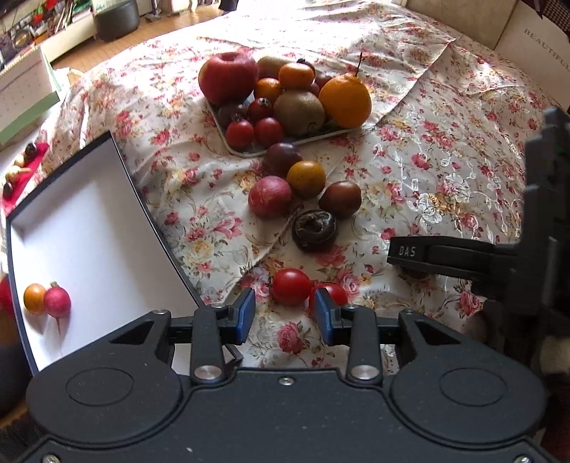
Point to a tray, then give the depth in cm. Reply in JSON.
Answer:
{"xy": [252, 152], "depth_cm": 28.0}

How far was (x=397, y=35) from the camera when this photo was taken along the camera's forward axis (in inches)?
18.41

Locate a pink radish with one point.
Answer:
(57,303)

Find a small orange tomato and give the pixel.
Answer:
(35, 298)

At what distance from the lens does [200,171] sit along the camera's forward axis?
256mm

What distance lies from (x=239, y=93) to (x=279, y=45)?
0.220 metres

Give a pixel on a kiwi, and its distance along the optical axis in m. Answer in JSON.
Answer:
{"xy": [299, 112], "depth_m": 0.274}

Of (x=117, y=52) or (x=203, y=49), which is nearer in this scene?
(x=203, y=49)

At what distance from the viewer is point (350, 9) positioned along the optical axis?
1.660 ft

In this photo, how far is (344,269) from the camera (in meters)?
0.238

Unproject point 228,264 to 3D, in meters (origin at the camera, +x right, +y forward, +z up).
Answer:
(-0.054, 0.235, -0.029)

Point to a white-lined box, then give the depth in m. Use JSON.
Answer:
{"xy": [89, 221], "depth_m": 0.257}

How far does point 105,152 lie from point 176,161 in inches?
5.18

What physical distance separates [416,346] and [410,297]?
0.574 feet

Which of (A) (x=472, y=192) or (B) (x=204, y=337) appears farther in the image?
(A) (x=472, y=192)

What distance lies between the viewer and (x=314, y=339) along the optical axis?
8.10 inches

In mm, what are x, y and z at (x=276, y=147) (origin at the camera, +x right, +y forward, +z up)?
(-12, 265, 87)

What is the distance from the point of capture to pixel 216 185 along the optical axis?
0.848 ft

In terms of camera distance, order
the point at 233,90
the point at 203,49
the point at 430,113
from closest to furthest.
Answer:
the point at 233,90, the point at 430,113, the point at 203,49

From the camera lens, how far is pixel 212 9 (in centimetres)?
164.5

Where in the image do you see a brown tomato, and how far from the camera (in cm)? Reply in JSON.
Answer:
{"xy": [339, 198], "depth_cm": 24.1}

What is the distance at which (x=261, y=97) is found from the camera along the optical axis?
0.968 ft

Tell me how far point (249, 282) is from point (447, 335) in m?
0.174
